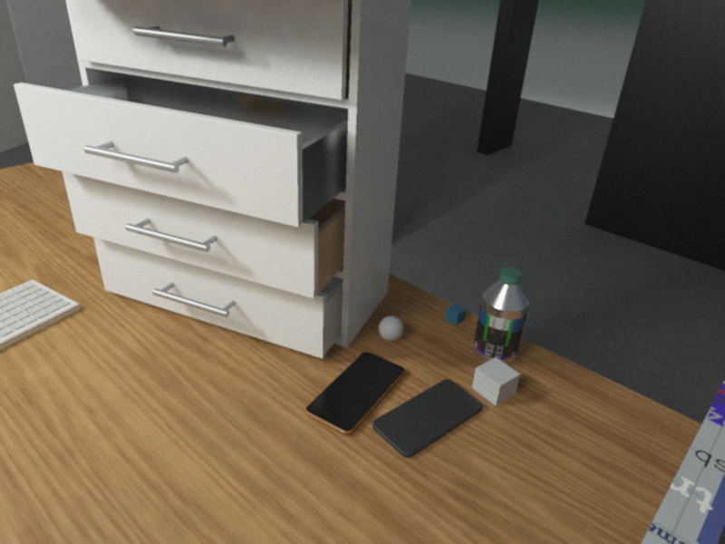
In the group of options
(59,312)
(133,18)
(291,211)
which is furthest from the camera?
(59,312)

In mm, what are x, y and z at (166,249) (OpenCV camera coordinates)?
(-288, -33, 822)

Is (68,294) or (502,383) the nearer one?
(502,383)

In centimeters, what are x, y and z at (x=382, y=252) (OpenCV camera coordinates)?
(3.4, -3.3, 94.3)

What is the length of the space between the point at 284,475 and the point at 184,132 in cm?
42.3

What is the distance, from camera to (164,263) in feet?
2.888

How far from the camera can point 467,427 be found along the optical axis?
0.749 m

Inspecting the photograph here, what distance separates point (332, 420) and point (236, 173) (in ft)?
1.112

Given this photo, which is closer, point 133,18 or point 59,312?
point 133,18

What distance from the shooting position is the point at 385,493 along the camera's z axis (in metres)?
0.653

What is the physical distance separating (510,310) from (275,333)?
0.351m

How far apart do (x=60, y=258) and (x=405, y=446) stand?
77.8 cm

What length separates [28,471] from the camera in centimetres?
65.6

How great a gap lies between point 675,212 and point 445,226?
1059 millimetres

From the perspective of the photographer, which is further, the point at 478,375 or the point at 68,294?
the point at 68,294

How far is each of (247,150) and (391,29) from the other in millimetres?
267

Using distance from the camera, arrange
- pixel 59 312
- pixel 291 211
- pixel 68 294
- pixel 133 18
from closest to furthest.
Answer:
1. pixel 291 211
2. pixel 133 18
3. pixel 59 312
4. pixel 68 294

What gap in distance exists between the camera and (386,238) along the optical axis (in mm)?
942

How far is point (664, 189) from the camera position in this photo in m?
2.593

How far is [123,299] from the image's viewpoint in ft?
3.182

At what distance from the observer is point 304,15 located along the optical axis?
25.75 inches

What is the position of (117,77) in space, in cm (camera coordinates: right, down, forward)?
(-38.7, -30.7, 88.4)

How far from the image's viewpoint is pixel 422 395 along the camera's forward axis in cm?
78.6
